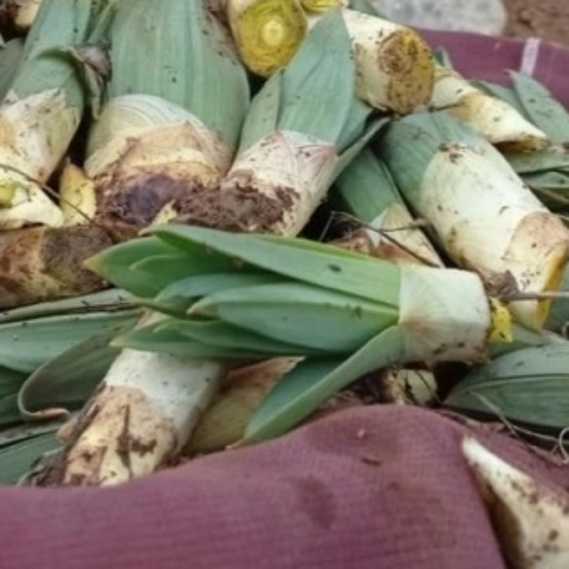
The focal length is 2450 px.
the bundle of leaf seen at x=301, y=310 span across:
7.4cm
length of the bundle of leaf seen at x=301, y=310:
16.8cm
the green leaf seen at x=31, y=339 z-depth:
103.0cm
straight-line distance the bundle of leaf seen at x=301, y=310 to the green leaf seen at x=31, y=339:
12.9cm
